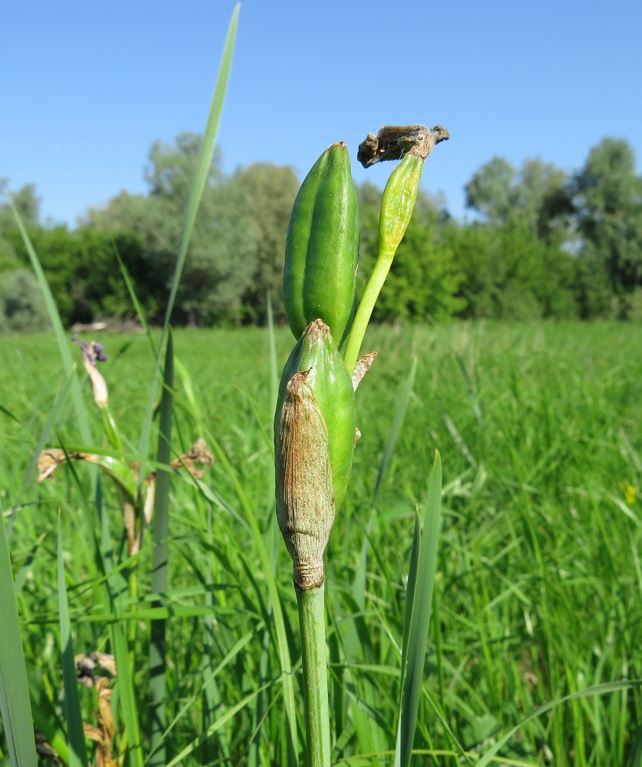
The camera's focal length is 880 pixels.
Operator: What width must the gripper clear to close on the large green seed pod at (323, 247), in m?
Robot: Around 0.014 meters, I'd say.
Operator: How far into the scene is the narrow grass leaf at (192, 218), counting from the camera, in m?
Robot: It's about 0.245 meters away.
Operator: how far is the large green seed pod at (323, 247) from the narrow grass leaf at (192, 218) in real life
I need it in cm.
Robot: Best guess: 8.2 centimeters.
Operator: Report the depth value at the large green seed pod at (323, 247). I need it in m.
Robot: I'd say 0.174 meters.
